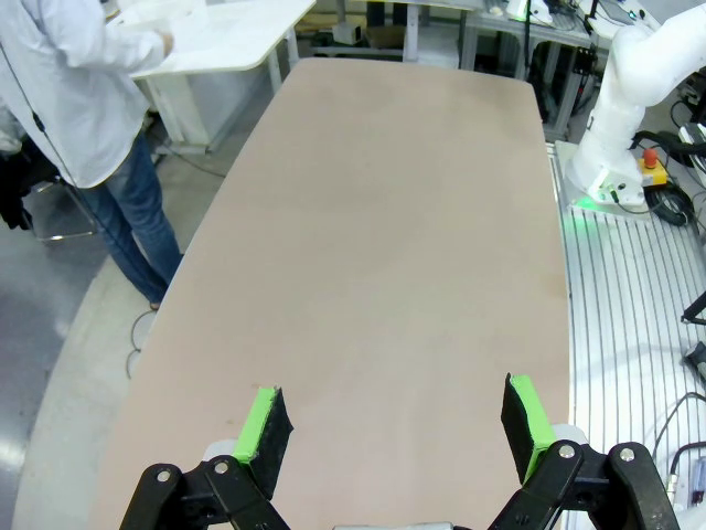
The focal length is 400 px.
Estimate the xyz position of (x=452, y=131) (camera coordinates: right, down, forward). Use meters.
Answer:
(0.201, -0.281, 0.758)

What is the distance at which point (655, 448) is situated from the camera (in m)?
0.512

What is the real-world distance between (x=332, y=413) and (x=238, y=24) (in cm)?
132.7

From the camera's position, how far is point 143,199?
108.4 centimetres

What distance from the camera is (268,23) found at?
117.5 centimetres

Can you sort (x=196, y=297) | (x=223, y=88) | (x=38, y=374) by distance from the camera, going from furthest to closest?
1. (x=223, y=88)
2. (x=38, y=374)
3. (x=196, y=297)

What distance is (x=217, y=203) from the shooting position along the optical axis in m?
0.678

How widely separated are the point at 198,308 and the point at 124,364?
117.5 centimetres

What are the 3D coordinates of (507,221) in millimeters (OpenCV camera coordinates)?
(256, -83, 626)

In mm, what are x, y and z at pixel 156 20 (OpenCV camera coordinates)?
(-646, -822, 1016)

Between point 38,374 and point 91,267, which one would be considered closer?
point 38,374

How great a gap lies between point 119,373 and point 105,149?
3.213 feet

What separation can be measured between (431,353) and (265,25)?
121.5 centimetres

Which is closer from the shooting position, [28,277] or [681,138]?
[681,138]

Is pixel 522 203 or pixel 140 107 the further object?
pixel 140 107

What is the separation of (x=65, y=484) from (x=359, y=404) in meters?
1.510

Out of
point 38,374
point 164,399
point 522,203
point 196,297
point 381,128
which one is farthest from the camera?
point 38,374

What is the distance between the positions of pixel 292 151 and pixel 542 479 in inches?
29.08

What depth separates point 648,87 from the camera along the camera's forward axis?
0.538m

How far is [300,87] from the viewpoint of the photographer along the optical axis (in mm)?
877

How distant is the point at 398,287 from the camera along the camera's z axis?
0.567 m

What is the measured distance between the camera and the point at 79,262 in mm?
1754

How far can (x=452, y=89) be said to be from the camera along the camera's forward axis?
846 mm
